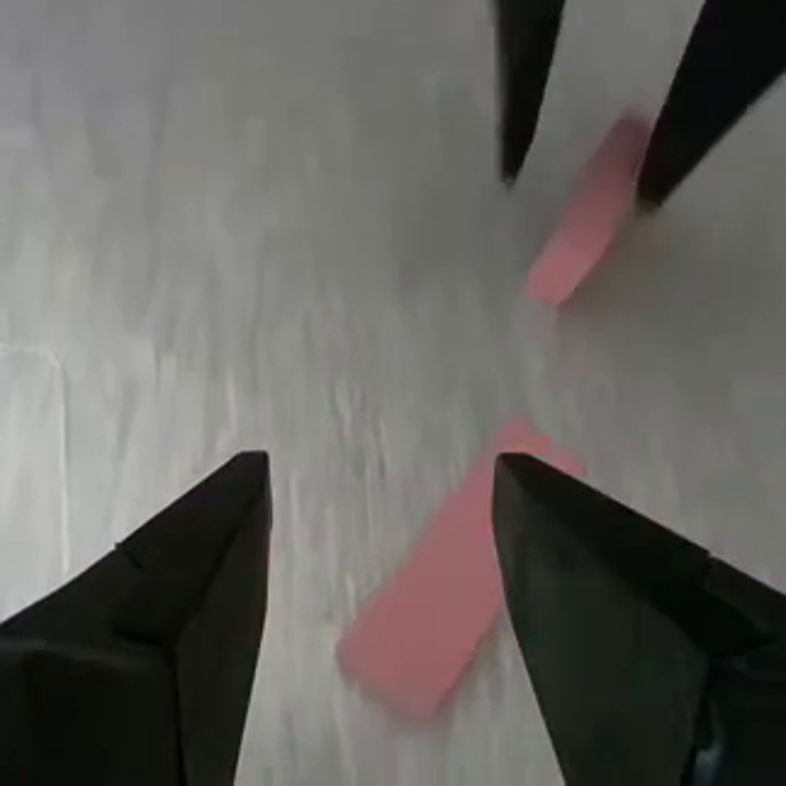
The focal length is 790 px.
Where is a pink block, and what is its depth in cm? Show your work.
Pixel: (602, 205)
Opposite edges: (549, 303), (645, 123)
Size in pixels = sqrt((645 - 549)**2 + (303 - 123)**2) = 204 px
Real size ~ 6.3 cm
Distance from the camera = focal length * real size / size in pixels = 790 * 6.3 / 204 = 24.4 cm
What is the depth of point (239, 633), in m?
0.084
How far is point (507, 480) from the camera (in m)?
0.097
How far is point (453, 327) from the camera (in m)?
0.233
